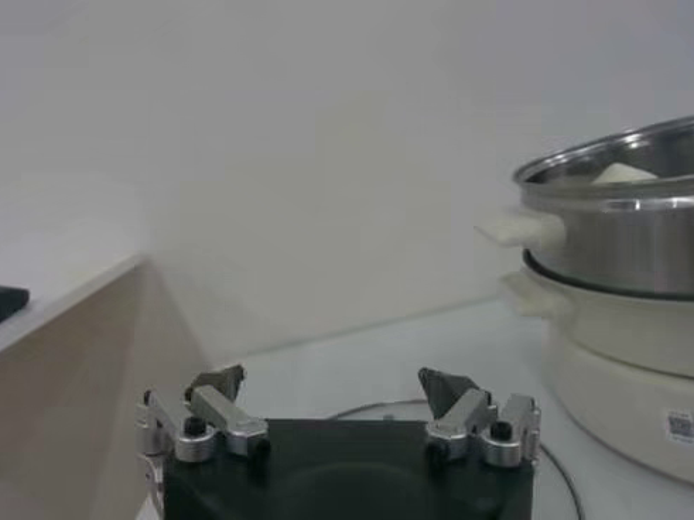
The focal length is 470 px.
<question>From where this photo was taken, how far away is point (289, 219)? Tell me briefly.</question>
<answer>Point (289, 219) lies at roughly 68.6cm from the camera.</answer>
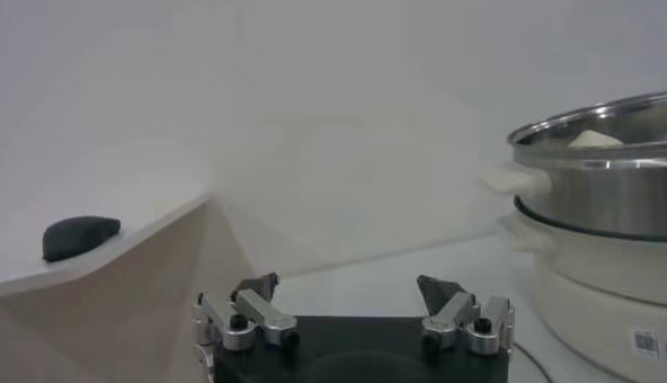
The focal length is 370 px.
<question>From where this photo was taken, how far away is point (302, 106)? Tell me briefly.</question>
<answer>Point (302, 106) lies at roughly 66.9cm from the camera.</answer>
